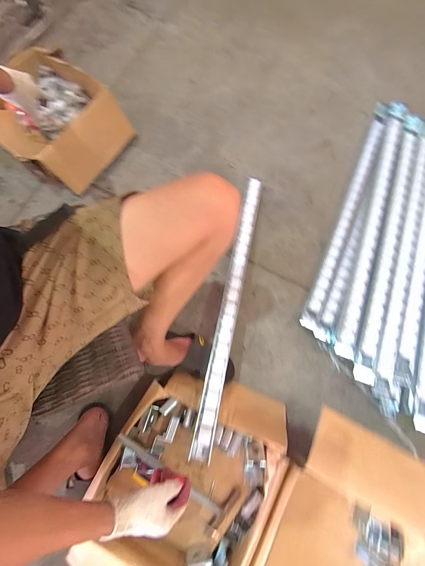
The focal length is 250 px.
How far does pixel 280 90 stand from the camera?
989mm

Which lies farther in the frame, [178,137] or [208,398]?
[178,137]

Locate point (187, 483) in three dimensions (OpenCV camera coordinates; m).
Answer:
(-0.051, 0.400, 0.490)

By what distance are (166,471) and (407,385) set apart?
622 mm

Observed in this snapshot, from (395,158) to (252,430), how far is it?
0.929m

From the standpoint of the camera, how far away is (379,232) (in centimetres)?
73.7

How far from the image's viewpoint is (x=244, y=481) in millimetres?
550

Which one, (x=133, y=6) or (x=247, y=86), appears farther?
(x=133, y=6)

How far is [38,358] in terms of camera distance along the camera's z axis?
396 millimetres

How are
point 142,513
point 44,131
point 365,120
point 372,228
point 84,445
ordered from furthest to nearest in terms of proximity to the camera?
point 365,120
point 44,131
point 372,228
point 84,445
point 142,513

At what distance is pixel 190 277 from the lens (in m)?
0.461

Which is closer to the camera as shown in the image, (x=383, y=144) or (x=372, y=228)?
(x=372, y=228)

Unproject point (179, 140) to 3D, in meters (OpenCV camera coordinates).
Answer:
(-0.119, -0.513, 0.910)

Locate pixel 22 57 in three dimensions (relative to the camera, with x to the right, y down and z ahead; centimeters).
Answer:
(-65.3, -77.3, 88.1)

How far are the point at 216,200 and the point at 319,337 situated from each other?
514mm

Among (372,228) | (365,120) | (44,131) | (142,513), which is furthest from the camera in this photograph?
(365,120)

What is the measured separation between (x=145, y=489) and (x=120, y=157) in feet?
3.084

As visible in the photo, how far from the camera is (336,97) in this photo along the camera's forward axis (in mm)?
1033

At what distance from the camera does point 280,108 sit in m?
0.953

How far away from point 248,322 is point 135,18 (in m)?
1.505

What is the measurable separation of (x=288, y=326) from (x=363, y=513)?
1.446 feet

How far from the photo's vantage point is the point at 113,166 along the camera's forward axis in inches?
34.06

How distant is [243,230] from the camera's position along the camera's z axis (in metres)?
0.727
